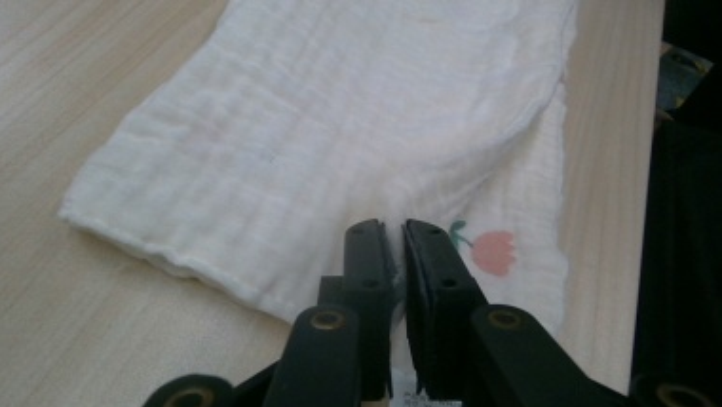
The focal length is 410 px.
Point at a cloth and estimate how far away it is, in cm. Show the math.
Position in the image: (348, 111)
Edges: (97, 151), (561, 164)
Span in the image = sqrt((561 - 97)^2 + (164 - 151)^2) = 464 px
Physical span ≈ 16.7 cm
Distance from the camera = focal length * physical span / span in the image = 410 * 16.7 / 464 = 14.8 cm
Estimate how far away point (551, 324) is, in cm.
13.5
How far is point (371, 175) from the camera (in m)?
0.13
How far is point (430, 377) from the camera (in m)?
0.07
